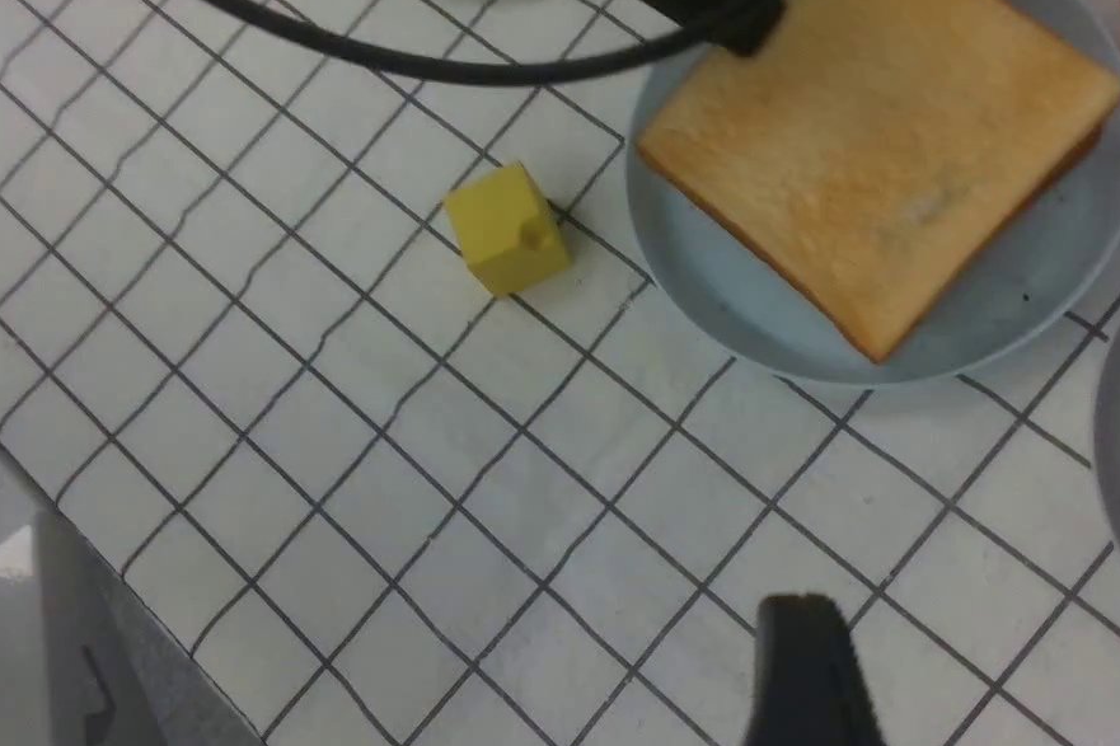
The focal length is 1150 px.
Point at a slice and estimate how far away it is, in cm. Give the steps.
Location: (861, 145)
Edges: (777, 28), (1001, 225)
Size in pixels = sqrt((1001 - 777)^2 + (225 - 28)^2) = 298 px
Physical size: about 11.0 cm
Depth = focal length * physical size / size in pixels = 1150 * 11.0 / 298 = 42.4 cm
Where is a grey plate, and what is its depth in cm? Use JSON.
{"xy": [1018, 285], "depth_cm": 42.3}
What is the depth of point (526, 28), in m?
0.51
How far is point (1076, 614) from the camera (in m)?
0.39
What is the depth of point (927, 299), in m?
0.39
